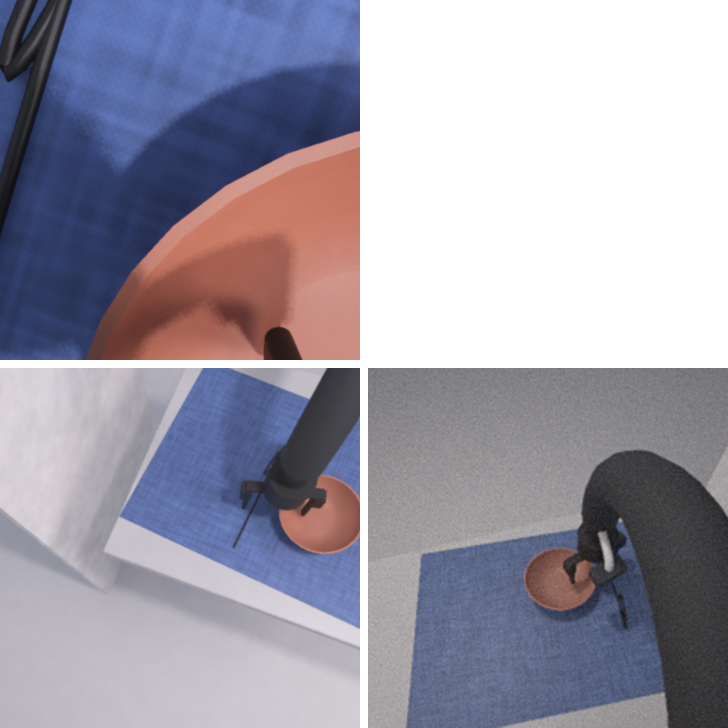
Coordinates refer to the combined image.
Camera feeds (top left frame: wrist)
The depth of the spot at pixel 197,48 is 125 mm.
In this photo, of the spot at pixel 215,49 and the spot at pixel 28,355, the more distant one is the spot at pixel 28,355.
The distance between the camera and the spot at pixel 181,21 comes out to 124 mm.
